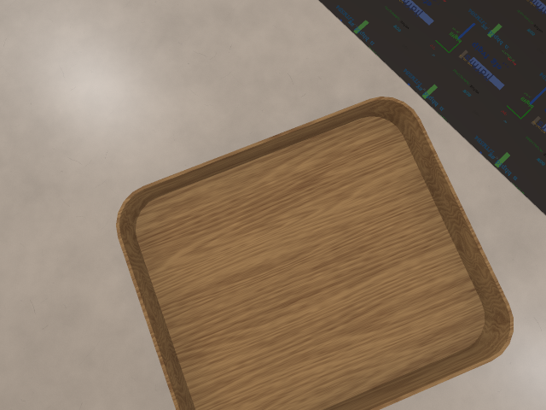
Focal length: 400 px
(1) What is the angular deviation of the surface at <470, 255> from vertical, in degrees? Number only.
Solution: 0
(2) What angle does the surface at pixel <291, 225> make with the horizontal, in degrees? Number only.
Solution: 0
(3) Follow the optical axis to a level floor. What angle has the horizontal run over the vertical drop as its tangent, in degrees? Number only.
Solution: 9
